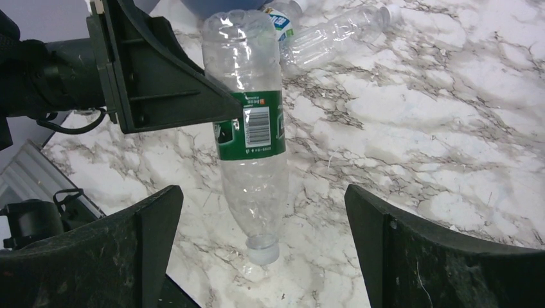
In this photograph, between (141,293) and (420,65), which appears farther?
(420,65)

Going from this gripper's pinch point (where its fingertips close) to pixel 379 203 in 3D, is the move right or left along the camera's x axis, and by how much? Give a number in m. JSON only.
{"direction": "right", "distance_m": 0.050}

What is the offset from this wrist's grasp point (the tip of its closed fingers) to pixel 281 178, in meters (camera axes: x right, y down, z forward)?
(0.013, 0.002, 0.097)

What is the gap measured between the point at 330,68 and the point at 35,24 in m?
0.56

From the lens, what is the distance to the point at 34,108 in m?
0.23

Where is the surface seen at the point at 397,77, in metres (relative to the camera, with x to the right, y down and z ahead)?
(0.204, -0.131, 0.461)

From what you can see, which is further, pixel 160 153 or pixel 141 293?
pixel 160 153

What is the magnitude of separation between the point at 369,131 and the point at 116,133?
489mm

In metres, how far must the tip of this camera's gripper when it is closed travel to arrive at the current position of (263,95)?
0.10

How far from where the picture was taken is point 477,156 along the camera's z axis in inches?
15.77

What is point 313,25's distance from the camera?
0.53 metres

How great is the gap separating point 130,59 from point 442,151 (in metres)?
0.42

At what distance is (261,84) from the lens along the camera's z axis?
0.22 meters

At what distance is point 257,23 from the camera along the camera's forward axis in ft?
0.72

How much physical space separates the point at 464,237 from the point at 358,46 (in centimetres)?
47.6

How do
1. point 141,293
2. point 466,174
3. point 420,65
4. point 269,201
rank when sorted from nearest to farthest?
point 141,293, point 269,201, point 466,174, point 420,65

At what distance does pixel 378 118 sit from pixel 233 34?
0.31m

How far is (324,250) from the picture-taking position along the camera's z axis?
413 mm

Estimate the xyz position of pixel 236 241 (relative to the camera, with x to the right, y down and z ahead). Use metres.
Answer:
(-0.061, 0.138, 0.447)

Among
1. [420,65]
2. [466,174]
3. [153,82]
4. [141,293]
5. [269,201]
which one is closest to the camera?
[141,293]

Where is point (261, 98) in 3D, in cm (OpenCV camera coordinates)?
(-1.0, -4.6, 22.2)

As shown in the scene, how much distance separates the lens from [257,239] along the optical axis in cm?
25.8

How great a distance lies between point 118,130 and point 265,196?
17.96 inches

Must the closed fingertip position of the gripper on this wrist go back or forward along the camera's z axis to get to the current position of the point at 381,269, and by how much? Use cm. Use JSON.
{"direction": "back", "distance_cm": 4.7}

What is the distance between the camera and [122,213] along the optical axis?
0.334 ft

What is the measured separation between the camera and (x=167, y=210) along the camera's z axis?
12.8 cm

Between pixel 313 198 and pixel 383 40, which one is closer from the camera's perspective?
pixel 313 198
